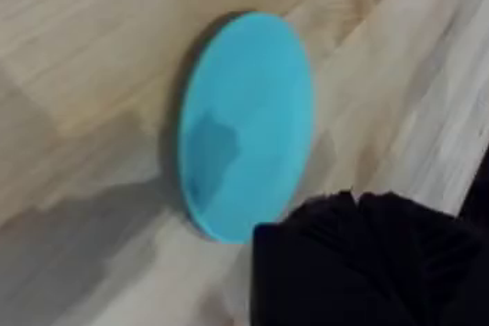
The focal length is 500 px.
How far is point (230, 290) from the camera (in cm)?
27.6
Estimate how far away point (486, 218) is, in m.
1.272
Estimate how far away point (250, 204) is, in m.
0.265
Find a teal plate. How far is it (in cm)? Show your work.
Location: (248, 106)
Edge pixels: (233, 241), (258, 12)
Apparent size = sqrt((258 - 233)^2 + (241 - 12)^2) = 230 px
Physical size ≈ 11.2 cm
Distance = focal length * physical size / apparent size = 500 * 11.2 / 230 = 24.3 cm
